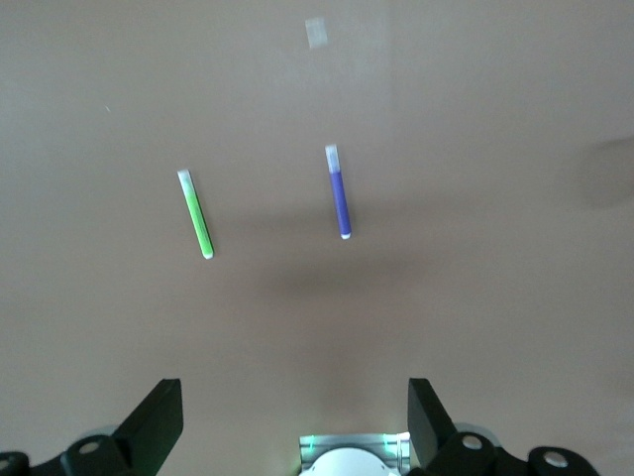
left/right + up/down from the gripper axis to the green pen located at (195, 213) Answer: To line the gripper up with the green pen located at (195, 213), it should move 171 millimeters left and 69 millimeters up.
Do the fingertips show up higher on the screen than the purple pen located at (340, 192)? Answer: No.
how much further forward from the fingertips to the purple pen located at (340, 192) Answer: To be level with the purple pen located at (340, 192), the gripper must still advance 389 millimeters.
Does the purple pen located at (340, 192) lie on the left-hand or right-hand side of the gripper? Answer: Aligning the TCP with the purple pen located at (340, 192) requires a shift to the right.
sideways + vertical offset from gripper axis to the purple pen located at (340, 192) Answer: To center the purple pen located at (340, 192) on the tool axis, the gripper moves 38 millimeters right and 98 millimeters up.
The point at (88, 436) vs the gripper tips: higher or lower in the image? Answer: The point at (88, 436) is lower in the image.
